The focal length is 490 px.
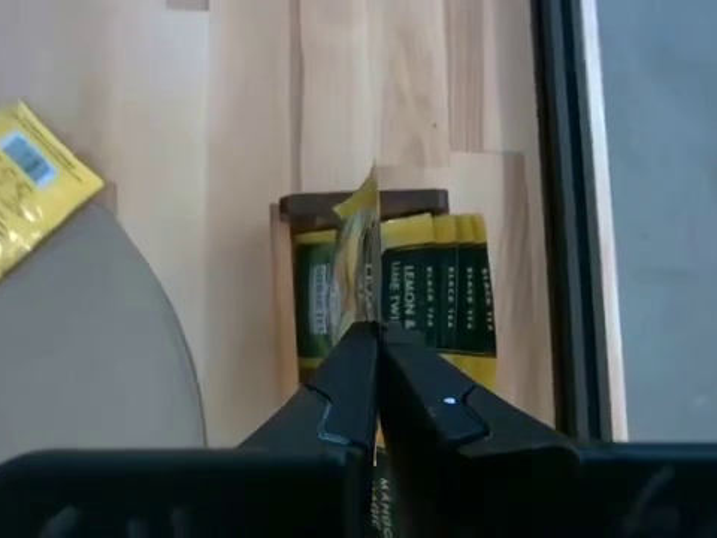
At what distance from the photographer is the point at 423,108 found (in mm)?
273

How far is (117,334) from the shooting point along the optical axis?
0.235 m

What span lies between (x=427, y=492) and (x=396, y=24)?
266 mm

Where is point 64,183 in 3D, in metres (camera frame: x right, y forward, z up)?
(-0.145, 0.232, 0.042)

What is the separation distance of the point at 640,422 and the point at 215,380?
1.228m

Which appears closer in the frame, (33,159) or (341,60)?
(33,159)

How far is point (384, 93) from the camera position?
10.65 inches

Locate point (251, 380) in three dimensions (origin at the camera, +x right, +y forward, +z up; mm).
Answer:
(-54, 243, -56)

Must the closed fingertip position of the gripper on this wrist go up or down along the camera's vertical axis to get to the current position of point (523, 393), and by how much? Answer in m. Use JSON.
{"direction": "down", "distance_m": 0.048}

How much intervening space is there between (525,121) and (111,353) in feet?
0.836

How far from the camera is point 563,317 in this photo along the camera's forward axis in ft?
0.864

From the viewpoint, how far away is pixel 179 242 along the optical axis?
244mm

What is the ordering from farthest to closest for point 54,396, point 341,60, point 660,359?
1. point 660,359
2. point 341,60
3. point 54,396

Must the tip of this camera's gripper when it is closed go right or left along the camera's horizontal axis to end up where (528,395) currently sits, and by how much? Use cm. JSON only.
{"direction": "right", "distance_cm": 8.5}

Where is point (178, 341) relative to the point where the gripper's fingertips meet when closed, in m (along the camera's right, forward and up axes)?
(-0.096, 0.130, -0.018)

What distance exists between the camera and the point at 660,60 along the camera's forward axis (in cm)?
129.7

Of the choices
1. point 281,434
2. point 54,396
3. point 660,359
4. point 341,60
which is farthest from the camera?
point 660,359

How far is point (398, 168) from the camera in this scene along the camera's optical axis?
10.51 inches

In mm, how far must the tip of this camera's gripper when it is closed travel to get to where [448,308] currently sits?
82

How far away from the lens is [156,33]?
253 mm

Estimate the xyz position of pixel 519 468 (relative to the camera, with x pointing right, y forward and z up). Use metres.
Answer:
(0.015, 0.047, -0.019)

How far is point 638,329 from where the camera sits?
1.197 metres

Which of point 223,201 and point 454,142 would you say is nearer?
point 223,201

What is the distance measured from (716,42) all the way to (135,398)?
1.671 m

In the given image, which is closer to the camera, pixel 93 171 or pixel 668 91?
pixel 93 171

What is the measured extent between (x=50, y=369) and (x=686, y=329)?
1378mm

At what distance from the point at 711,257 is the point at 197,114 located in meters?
1.396
